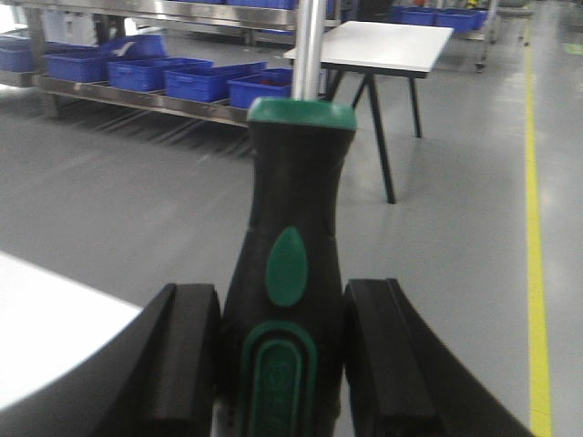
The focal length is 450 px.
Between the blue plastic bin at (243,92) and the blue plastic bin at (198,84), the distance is 31.5cm.
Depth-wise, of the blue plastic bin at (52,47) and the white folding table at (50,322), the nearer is the white folding table.
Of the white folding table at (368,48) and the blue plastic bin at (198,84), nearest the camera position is the white folding table.
